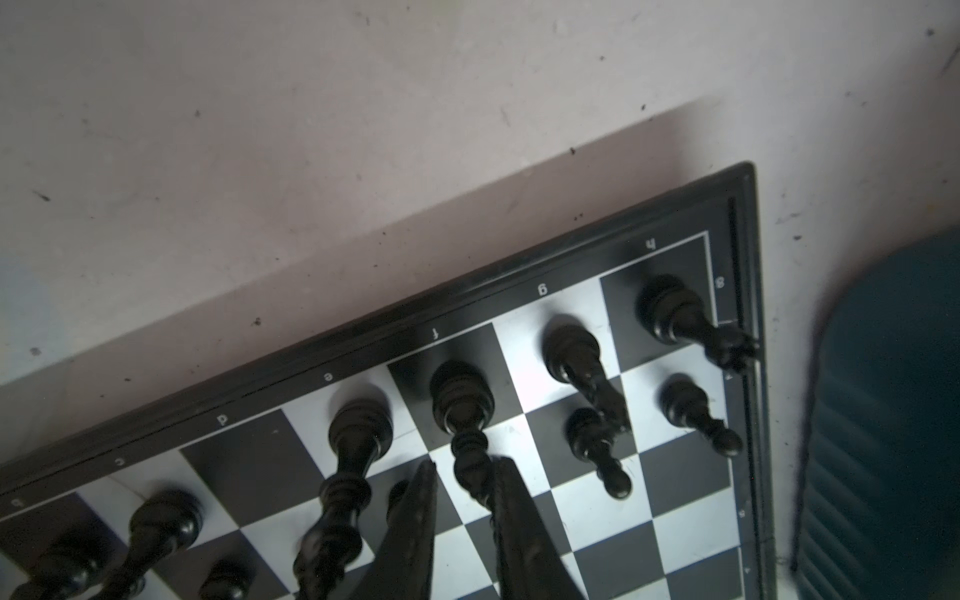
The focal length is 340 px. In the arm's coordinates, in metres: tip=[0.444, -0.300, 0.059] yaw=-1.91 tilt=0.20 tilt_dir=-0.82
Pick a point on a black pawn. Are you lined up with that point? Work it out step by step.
Black pawn: pixel (685, 403)
Going straight down, the gripper lands at: (465, 484)
Offset right in the picture: about 0.078 m
Offset up in the picture: about 0.006 m
Picture right, in the arm's axes = (cos(yaw), sin(yaw)) = (cos(-1.91), sin(-1.91)) = (-0.333, -0.943)
Picture up, in the arm's axes = (-sin(yaw), cos(yaw)) = (0.943, -0.333)
Move = offset right * picture right + offset up * picture up = 0.078 * (-0.333, -0.943) + 0.006 * (0.943, -0.333) = (-0.020, -0.076) m
Target = tip + move = (0.444, -0.300) + (-0.020, -0.076) = (0.424, -0.376) m
Length of the move = sqrt((-0.020)^2 + (-0.076)^2) = 0.079 m
Lined up (within 0.02 m)? 0.079 >= 0.02, so no
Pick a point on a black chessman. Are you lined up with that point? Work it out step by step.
Black chessman: pixel (671, 313)
Going straight down, the gripper lands at: (465, 484)
Offset right in the picture: about 0.064 m
Offset up in the picture: about 0.040 m
Picture right, in the arm's axes = (cos(yaw), sin(yaw)) = (cos(-1.91), sin(-1.91)) = (-0.333, -0.943)
Picture up, in the arm's axes = (-sin(yaw), cos(yaw)) = (0.943, -0.333)
Move = offset right * picture right + offset up * picture up = 0.064 * (-0.333, -0.943) + 0.040 * (0.943, -0.333) = (0.016, -0.074) m
Target = tip + move = (0.444, -0.300) + (0.016, -0.074) = (0.460, -0.374) m
Length of the move = sqrt(0.016^2 + (-0.074)^2) = 0.076 m
Lined up (within 0.02 m)? 0.076 >= 0.02, so no
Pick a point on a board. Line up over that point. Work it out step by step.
Board: pixel (231, 440)
Going straight down, the gripper lands at: (465, 484)
Offset right in the picture: about -0.073 m
Offset up in the picture: about 0.002 m
Picture right, in the arm's axes = (cos(yaw), sin(yaw)) = (cos(-1.91), sin(-1.91)) = (-0.333, -0.943)
Picture up, in the arm's axes = (-sin(yaw), cos(yaw)) = (0.943, -0.333)
Move = offset right * picture right + offset up * picture up = -0.073 * (-0.333, -0.943) + 0.002 * (0.943, -0.333) = (0.026, 0.068) m
Target = tip + move = (0.444, -0.300) + (0.026, 0.068) = (0.470, -0.232) m
Length of the move = sqrt(0.026^2 + 0.068^2) = 0.073 m
Lined up before the move (within 0.02 m)? 0.073 >= 0.02, so no
